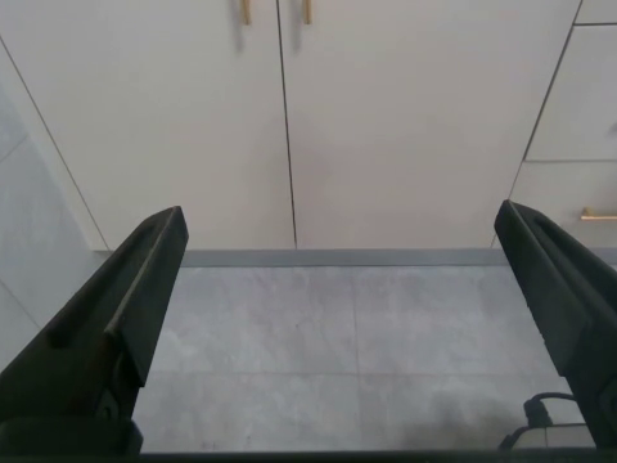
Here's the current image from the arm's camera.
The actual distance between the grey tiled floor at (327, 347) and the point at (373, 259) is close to 26.4 cm.
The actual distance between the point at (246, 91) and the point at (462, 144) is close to 38.6 cm.
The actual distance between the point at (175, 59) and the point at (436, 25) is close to 39.0 cm.
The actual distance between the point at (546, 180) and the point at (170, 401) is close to 84.4 cm.
